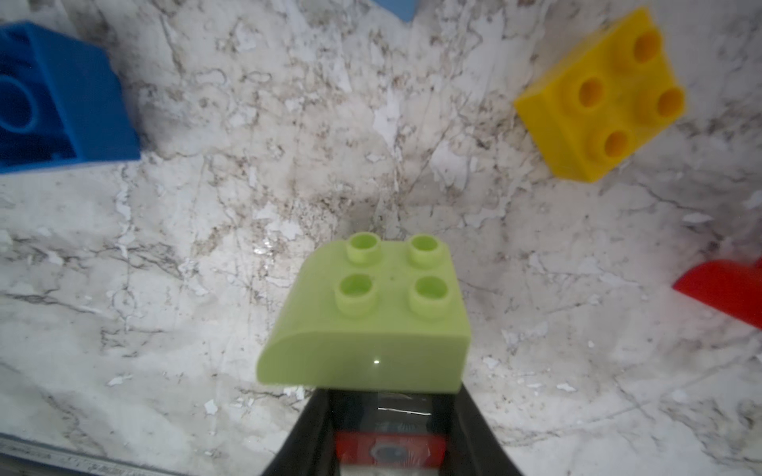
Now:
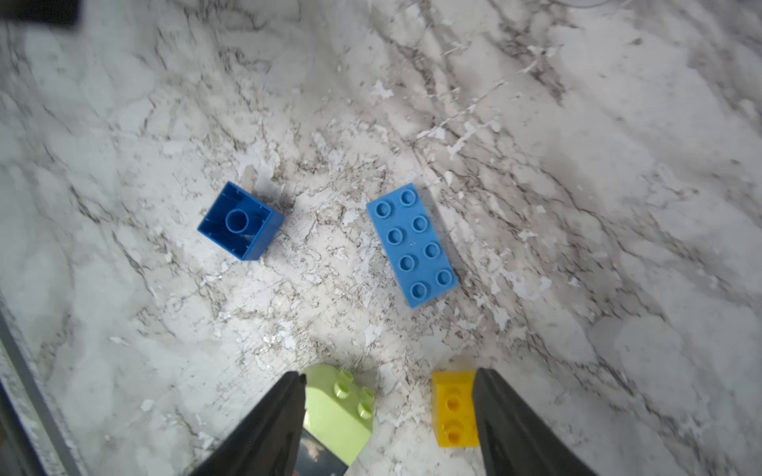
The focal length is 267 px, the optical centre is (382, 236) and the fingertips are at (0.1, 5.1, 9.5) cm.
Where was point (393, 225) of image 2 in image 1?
out of view
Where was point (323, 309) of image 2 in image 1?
[293, 149]
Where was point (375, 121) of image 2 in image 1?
out of view
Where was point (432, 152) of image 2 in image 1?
out of view
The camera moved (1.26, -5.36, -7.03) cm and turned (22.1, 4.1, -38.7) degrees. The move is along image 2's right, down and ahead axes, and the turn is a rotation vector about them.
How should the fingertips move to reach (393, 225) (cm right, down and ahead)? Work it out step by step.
Same point in image 1: out of view, so can't triangulate
Depth by eye ≈ 15.9 cm
Right of the camera = (x - centre x) * depth / focal length = (393 - 382) * 15.9 / 267 = 0.7 cm
Down from the camera = (y - centre y) * depth / focal length = (225 - 236) * 15.9 / 267 = -0.7 cm
From the fingertips = (right, down, depth) - fingertips = (0.7, -0.7, 15.9) - (0.1, 5.1, 9.5) = (0.6, -5.8, 6.4) cm
Between the fingers? no
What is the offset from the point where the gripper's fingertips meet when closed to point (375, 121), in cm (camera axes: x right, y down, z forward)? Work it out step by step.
Same point in image 1: out of view, so can't triangulate
Depth by eye ≈ 18.4 cm
Right of the camera ≈ -0.5 cm
Down from the camera ≈ -7.4 cm
From the fingertips = (right, down, depth) - fingertips = (-0.5, -7.4, 18.4) - (0.1, 5.1, 9.5) = (-0.6, -12.5, 8.9) cm
Between the fingers? no
